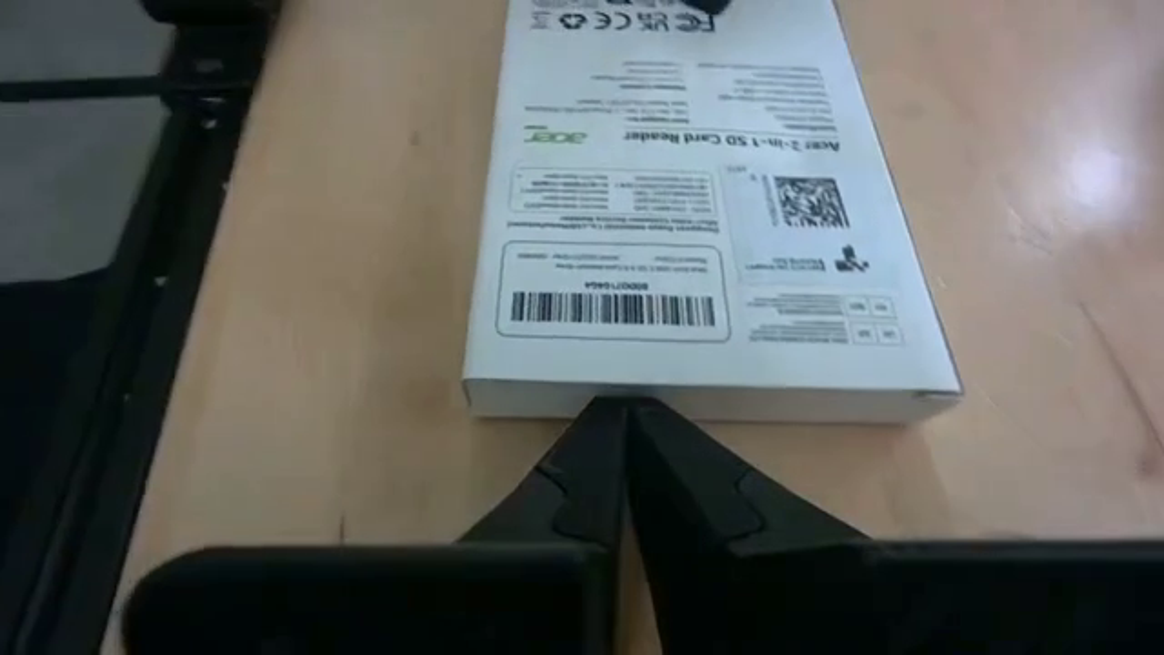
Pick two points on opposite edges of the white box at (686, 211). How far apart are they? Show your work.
Actual size ≈ 8.1 cm
Edge pixels: (484, 211), (901, 211)
Apparent size = 901 - 484 = 417 px
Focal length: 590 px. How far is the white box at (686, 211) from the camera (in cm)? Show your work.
Depth = focal length · actual size / apparent size = 590 · 8.1 / 417 = 11.5 cm
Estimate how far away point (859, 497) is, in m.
0.10
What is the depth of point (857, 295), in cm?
10.6
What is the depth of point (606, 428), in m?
0.09
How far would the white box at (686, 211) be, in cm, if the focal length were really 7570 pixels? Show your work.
Depth = focal length · actual size / apparent size = 7570 · 8.1 / 417 = 147.0 cm
